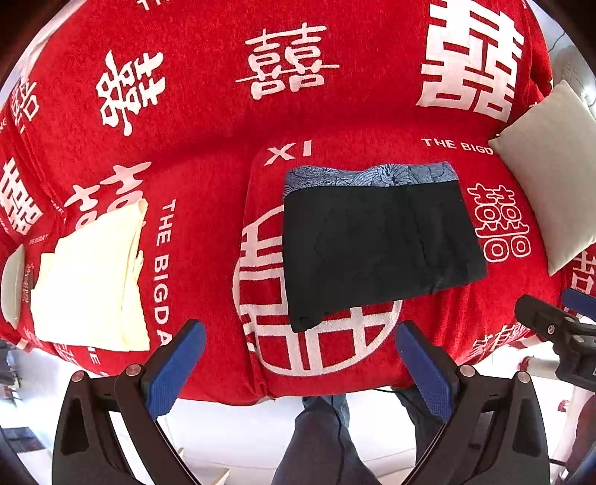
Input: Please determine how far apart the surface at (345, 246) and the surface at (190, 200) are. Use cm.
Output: about 34.1 cm
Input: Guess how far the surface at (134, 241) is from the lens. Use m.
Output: about 0.417 m
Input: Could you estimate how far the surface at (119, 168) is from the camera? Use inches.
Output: about 17.9 in
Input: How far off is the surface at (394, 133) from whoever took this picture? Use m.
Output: about 0.435 m
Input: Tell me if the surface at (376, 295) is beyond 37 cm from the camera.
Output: no
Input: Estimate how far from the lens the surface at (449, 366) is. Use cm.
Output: about 6.9 cm
